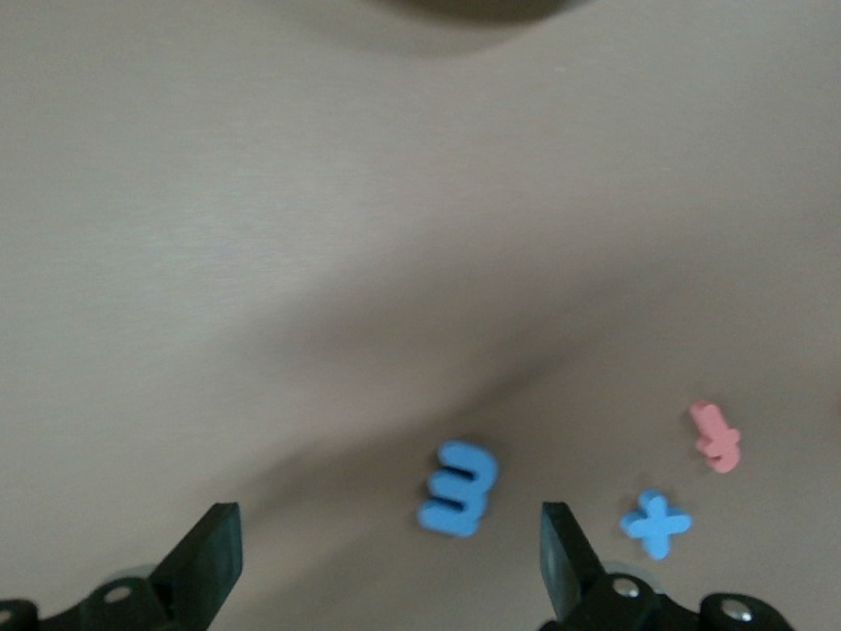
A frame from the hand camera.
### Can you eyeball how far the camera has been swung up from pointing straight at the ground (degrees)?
8 deg

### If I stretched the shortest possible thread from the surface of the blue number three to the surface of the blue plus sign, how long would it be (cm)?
6.4 centimetres

